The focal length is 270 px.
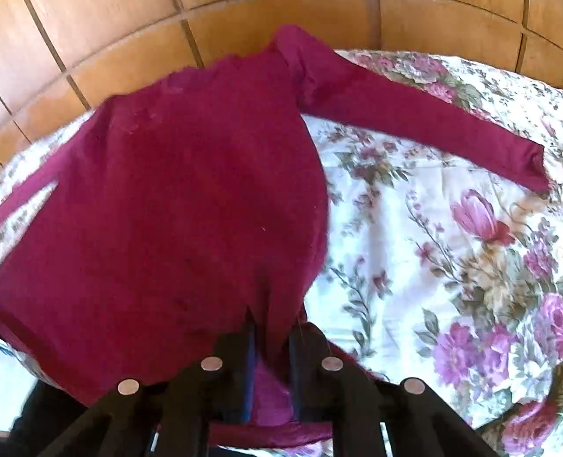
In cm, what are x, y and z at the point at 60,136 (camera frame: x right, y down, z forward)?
(-54.1, -24.2, 48.2)

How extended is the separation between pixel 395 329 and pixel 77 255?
0.278 meters

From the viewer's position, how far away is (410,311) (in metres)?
0.162

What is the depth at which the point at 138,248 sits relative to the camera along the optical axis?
201 mm

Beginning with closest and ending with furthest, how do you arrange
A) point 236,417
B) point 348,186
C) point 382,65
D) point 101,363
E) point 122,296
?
point 236,417
point 101,363
point 122,296
point 348,186
point 382,65

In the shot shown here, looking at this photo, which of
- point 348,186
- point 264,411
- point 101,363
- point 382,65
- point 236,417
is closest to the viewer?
point 236,417

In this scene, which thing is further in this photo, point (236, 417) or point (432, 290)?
point (432, 290)

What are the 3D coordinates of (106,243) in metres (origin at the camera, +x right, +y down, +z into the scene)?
(-0.156, 0.011, 0.208)

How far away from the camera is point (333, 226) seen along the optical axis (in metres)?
0.211

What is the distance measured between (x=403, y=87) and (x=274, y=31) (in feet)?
1.054

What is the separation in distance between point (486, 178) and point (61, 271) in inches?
17.32

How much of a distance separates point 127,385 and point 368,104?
1.058 ft

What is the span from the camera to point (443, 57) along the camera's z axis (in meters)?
0.379

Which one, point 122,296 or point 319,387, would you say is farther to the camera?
point 122,296

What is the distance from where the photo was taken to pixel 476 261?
17.3 cm

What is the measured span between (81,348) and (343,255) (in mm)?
221

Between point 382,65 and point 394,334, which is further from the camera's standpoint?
point 382,65

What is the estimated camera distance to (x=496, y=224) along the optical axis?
18.9 cm

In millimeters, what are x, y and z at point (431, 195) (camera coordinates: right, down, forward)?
(134, -32, 216)

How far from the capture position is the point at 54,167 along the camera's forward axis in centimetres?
34.9

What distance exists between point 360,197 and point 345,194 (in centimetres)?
1.3

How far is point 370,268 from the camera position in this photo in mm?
185

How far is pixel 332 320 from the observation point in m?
0.168
